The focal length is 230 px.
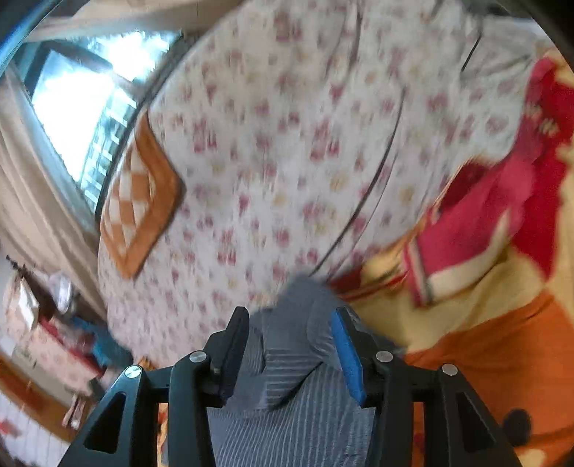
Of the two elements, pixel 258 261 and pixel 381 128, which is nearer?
pixel 381 128

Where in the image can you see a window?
(82,105)

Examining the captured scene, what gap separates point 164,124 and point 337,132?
13.45 inches

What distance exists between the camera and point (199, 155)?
0.387 metres

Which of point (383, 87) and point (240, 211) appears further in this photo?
point (240, 211)

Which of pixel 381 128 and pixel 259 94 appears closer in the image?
pixel 381 128

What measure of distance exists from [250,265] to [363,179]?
0.769 feet

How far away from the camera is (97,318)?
1003mm

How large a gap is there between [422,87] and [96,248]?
3.835 feet

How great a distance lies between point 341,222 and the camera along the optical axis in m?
0.316

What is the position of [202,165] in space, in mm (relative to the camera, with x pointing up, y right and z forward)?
(130, -157, 394)

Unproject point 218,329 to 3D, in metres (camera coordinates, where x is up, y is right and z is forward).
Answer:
(-0.207, -0.151, 0.450)

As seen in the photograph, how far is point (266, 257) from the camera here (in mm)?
376

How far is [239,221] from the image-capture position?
0.408 metres

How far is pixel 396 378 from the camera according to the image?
5.7cm

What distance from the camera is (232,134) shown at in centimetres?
36.5

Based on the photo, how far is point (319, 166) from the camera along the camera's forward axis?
1.077 feet

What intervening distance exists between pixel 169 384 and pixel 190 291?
1.500ft
